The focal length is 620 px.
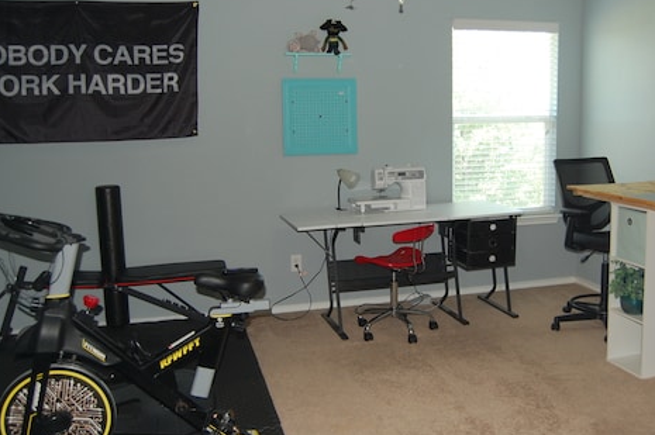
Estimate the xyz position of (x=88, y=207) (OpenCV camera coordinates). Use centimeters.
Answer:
(-157, -7, 423)

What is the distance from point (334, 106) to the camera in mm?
4434

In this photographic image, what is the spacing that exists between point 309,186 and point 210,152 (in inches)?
28.6

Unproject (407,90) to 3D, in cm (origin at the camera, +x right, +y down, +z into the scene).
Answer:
(60, -94, 455)

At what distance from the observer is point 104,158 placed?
4208 millimetres

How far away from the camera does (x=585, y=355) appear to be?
140 inches

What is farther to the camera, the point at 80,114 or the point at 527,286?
the point at 527,286

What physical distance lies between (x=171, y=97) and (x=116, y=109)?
0.35 meters

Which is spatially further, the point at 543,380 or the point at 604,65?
the point at 604,65

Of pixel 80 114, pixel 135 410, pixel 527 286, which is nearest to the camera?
pixel 135 410

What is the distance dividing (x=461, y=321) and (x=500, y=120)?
1.64m

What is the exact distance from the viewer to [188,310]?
145 inches

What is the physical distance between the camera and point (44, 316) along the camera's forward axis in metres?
2.37

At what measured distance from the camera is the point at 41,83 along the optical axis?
402 centimetres

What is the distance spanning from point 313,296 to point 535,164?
6.83ft

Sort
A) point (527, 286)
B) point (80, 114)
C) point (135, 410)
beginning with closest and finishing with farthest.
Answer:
point (135, 410), point (80, 114), point (527, 286)

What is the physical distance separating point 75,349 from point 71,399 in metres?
0.19

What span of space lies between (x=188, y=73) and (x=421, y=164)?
5.89 feet

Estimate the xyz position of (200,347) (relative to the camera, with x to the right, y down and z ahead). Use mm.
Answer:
(-542, 556, 2756)

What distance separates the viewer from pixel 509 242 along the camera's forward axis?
13.7 feet

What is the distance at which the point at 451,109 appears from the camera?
463 cm

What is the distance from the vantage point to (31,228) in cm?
260

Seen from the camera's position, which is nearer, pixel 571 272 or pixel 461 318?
pixel 461 318
